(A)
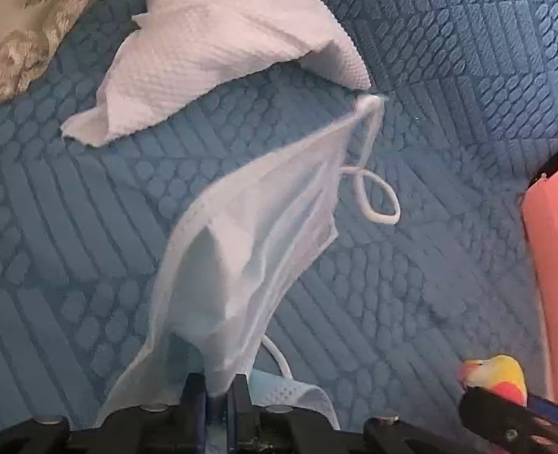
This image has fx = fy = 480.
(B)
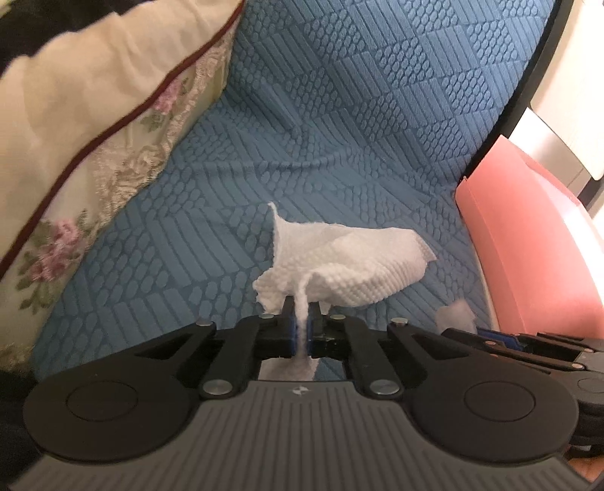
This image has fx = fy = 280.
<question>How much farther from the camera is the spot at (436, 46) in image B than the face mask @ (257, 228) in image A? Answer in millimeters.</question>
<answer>134</answer>
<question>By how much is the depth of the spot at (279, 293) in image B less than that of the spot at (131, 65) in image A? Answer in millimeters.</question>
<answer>66</answer>
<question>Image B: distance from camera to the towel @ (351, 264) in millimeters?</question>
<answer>158</answer>
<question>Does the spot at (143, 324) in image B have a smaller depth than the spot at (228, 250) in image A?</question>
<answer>no</answer>
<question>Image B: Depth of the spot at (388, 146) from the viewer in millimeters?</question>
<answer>361</answer>
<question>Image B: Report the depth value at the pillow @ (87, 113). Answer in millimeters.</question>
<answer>115</answer>
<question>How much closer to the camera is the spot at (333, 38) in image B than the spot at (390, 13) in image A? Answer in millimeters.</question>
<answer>55</answer>
